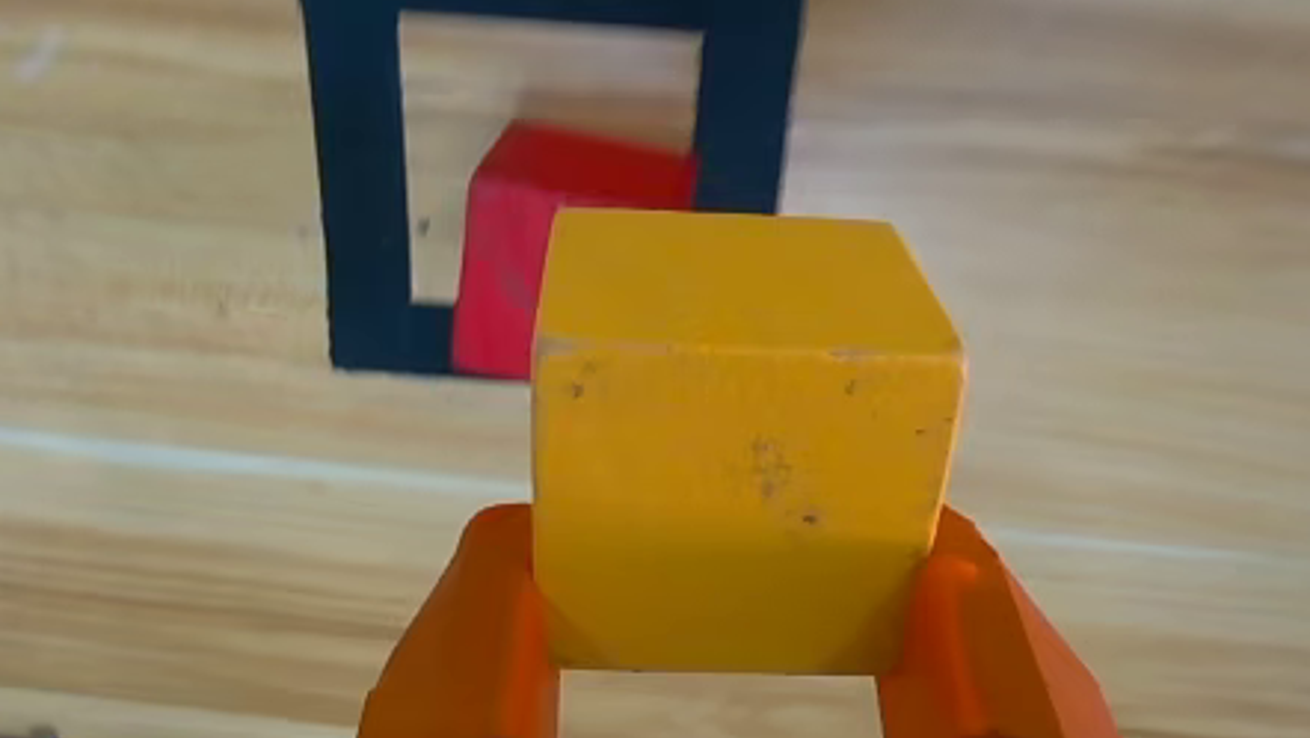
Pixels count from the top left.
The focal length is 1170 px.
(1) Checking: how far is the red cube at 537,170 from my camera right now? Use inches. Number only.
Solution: 9
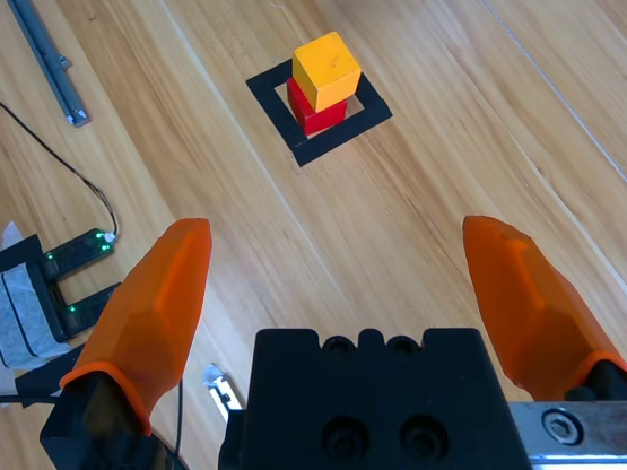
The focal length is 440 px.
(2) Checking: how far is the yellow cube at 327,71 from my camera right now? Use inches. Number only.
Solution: 13
